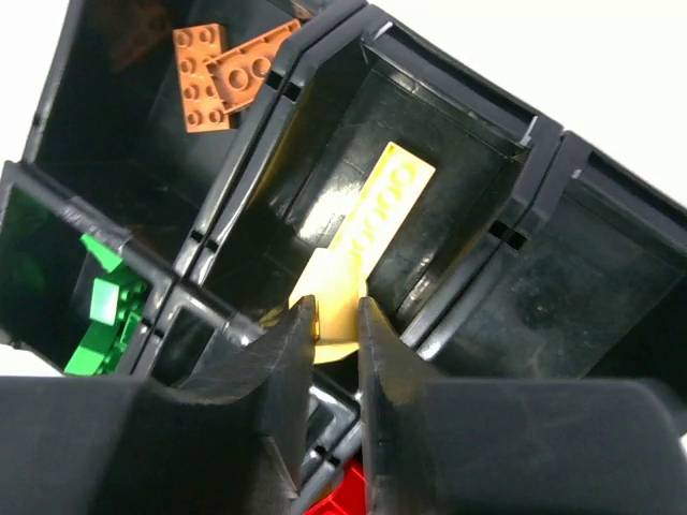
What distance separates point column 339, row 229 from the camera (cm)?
26.8 cm

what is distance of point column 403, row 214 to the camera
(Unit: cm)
25.6 cm

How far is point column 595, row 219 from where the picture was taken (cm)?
24.5 cm

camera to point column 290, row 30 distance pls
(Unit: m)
0.245 m

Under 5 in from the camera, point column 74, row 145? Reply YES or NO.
NO

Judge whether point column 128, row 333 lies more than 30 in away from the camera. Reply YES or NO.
NO

